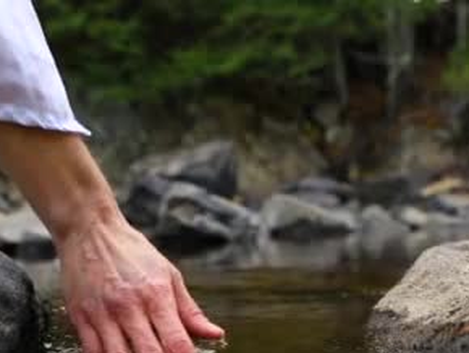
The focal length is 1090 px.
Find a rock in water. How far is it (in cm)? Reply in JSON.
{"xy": [194, 167], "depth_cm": 486.0}
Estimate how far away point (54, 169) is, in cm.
79.1
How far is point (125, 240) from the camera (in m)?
0.80
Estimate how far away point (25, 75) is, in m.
0.77
